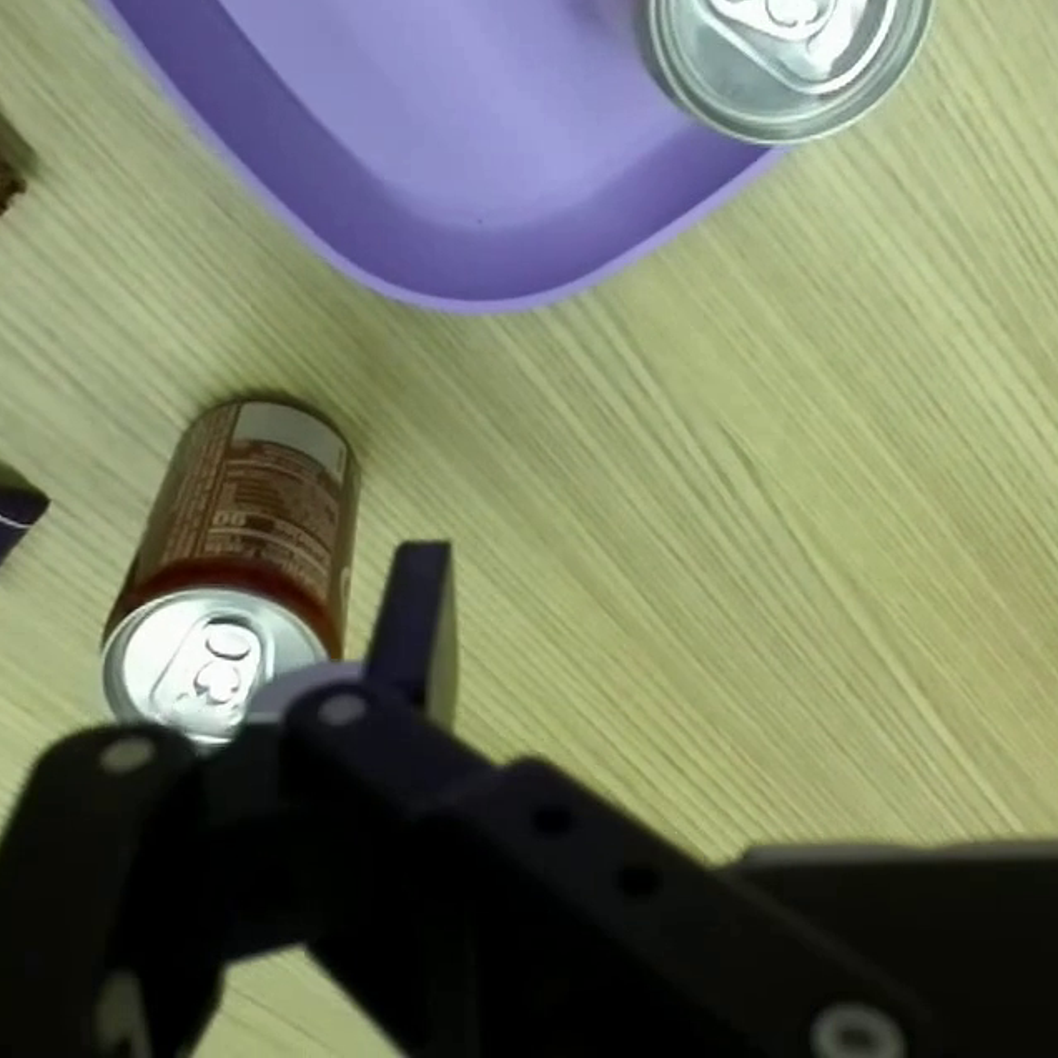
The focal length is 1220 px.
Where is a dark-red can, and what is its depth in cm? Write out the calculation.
Pixel: (253, 516)
Edge pixels: (143, 533), (347, 615)
Size in the image = sqrt((347 - 143)^2 + (615 - 533)^2) = 220 px
Physical size: about 5.6 cm
Distance from the camera = focal length * physical size / size in the image = 1220 * 5.6 / 220 = 31.1 cm
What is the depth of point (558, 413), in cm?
38.1
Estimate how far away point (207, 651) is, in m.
0.280
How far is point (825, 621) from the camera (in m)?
0.430
